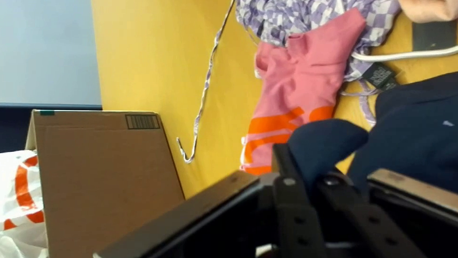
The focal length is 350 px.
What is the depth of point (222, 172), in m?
0.616
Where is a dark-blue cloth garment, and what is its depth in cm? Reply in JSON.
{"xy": [453, 133], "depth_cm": 19.9}
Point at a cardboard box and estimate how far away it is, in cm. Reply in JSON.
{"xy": [107, 170], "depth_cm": 65.4}
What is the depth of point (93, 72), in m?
2.632
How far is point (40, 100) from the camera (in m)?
2.353
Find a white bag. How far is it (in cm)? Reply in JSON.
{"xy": [6, 232], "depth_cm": 56.3}
